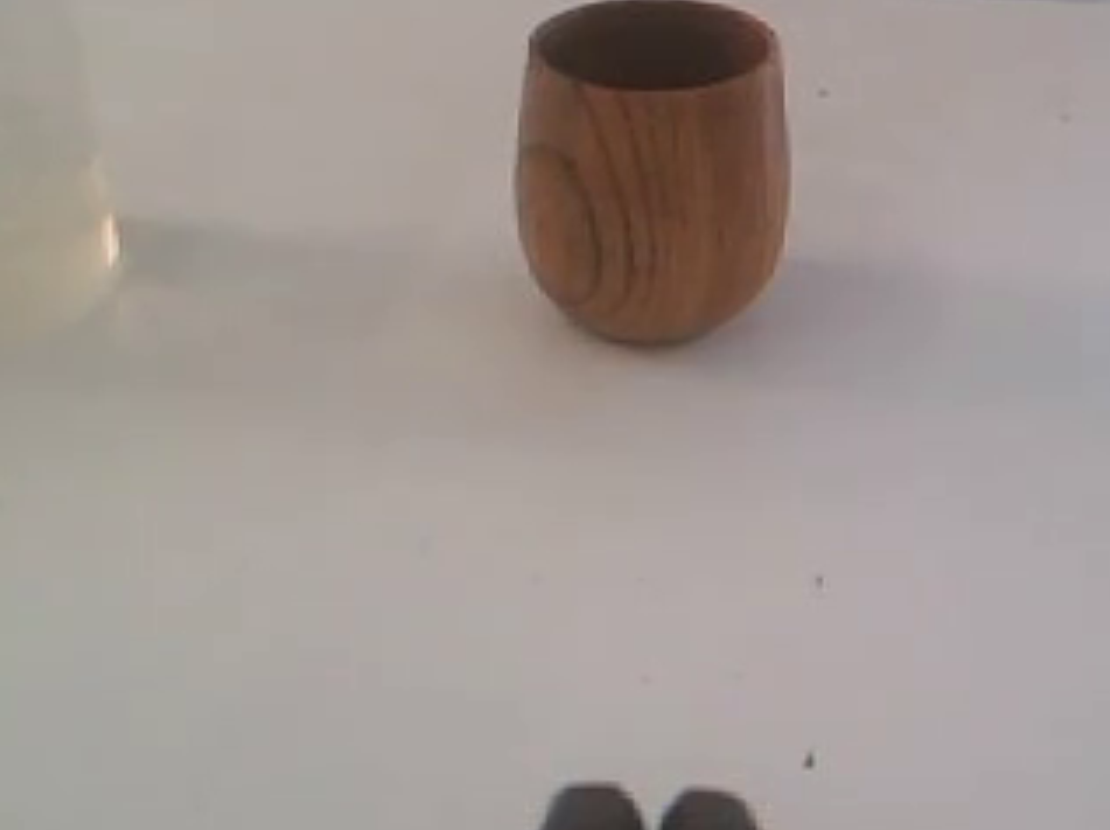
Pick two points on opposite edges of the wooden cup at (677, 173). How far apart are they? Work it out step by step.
Actual size ≈ 7.6 cm
Endpoints: (516, 173), (789, 173)
Size in the image = 789 - 516 = 273 px
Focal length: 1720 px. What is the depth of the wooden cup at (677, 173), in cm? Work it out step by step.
Depth = focal length × actual size / size in the image = 1720 × 7.6 / 273 = 47.9 cm
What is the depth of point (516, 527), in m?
0.437
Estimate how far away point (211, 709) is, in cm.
38.3
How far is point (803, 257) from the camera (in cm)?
55.1
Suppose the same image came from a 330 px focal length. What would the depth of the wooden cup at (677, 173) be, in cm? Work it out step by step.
Depth = focal length × actual size / size in the image = 330 × 7.6 / 273 = 9.2 cm
